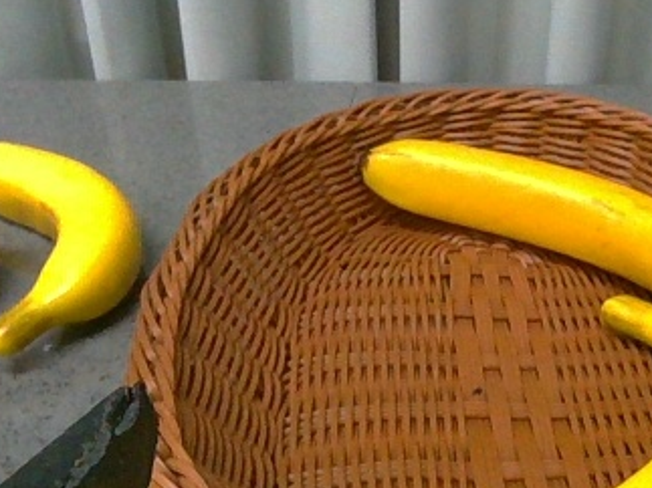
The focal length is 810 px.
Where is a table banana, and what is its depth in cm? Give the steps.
Pixel: (580, 214)
Edge pixels: (540, 245), (568, 167)
Size in the image = √((568 - 540)² + (245 - 167)²) = 83 px
Real size ≈ 3.9 cm
Depth = focal length · real size / size in the image = 810 · 3.9 / 83 = 38.1 cm
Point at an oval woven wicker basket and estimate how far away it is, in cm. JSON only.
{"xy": [396, 396], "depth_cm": 31.2}
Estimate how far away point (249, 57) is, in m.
0.66
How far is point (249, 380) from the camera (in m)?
0.30
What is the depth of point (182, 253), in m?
0.30
